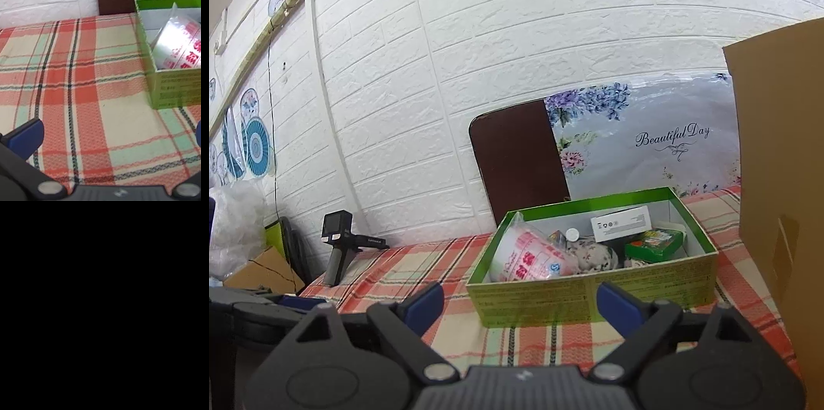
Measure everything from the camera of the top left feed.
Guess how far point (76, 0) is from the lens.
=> 0.517 m.
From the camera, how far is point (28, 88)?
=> 0.362 m.
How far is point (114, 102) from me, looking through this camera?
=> 0.325 m.
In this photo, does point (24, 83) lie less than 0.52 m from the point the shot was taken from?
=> Yes.
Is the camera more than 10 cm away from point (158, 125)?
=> Yes.
